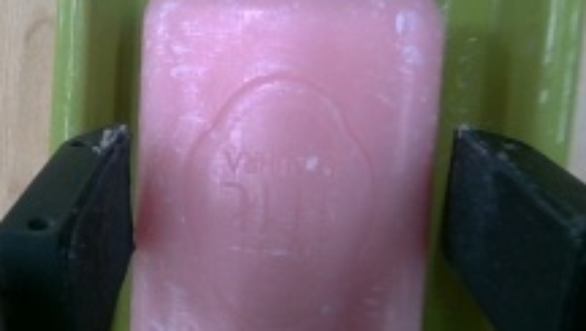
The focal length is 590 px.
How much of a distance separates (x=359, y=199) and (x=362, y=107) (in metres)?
0.01

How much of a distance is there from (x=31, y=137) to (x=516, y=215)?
11.2cm

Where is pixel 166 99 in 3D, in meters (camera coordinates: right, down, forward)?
(-0.018, -0.010, 0.084)

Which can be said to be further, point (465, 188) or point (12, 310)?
point (465, 188)

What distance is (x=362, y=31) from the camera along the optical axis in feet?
0.26

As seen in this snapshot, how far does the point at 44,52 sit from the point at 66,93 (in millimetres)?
41

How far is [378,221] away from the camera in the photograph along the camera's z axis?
81 mm

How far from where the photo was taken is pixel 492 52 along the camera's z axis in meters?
0.12

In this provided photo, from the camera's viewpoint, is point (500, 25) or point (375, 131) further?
point (500, 25)

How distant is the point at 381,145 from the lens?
0.264 feet

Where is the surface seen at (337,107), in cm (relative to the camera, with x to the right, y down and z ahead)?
(0.6, -0.8, 8.0)

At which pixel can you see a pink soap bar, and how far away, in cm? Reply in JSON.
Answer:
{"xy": [286, 191], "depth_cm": 8.1}

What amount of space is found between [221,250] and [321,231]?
1.4cm

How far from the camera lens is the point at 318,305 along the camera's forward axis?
82 millimetres

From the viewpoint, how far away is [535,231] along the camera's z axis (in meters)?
0.07

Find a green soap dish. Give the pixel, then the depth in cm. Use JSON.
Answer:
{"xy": [74, 42], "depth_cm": 10.4}

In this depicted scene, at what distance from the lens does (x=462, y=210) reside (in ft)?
0.30

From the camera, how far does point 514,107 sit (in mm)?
110

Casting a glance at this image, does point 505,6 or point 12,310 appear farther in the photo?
point 505,6
